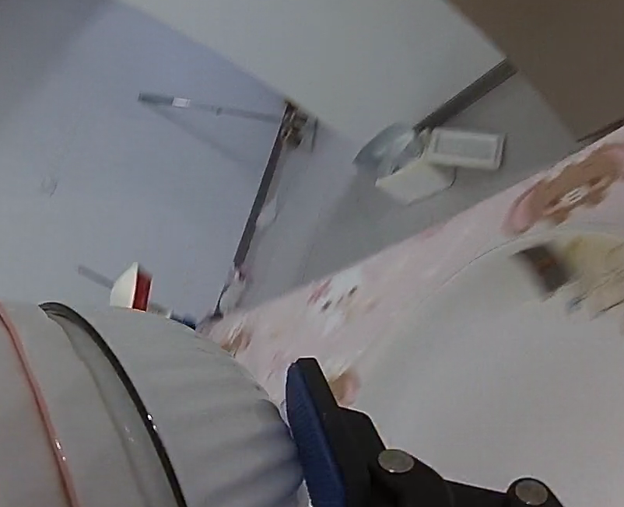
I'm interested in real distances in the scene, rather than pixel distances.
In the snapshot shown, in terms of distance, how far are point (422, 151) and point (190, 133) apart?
1962 millimetres

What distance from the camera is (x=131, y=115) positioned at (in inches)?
111.16

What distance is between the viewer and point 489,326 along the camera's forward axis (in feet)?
0.772

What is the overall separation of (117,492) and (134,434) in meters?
0.011

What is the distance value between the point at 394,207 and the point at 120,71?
2.143 meters

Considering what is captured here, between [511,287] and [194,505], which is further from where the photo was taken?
[511,287]

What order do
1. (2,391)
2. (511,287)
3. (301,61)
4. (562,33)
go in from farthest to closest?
(301,61) > (562,33) > (511,287) > (2,391)

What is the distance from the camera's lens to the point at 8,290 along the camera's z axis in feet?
6.843

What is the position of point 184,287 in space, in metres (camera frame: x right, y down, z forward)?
(-0.736, 0.199, 2.710)

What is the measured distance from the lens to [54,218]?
234.5 centimetres

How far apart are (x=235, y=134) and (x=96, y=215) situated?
1.201 metres

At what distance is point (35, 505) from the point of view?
0.053m

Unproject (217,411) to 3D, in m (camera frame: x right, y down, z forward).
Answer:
(-0.017, 0.030, 0.085)

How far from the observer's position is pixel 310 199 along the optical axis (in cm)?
259.2

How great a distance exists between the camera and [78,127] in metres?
2.581

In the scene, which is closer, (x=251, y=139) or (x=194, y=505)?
(x=194, y=505)

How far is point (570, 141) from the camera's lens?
1.195 metres

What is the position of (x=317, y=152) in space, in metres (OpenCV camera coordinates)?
(0.042, -0.608, 2.857)

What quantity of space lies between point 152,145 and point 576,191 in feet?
9.591

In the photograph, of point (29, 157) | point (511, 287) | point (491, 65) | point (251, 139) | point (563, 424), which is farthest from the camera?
point (251, 139)

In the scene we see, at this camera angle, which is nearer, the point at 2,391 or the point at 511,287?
the point at 2,391

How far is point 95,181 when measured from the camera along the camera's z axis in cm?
256.1

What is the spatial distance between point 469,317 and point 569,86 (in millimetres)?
1013
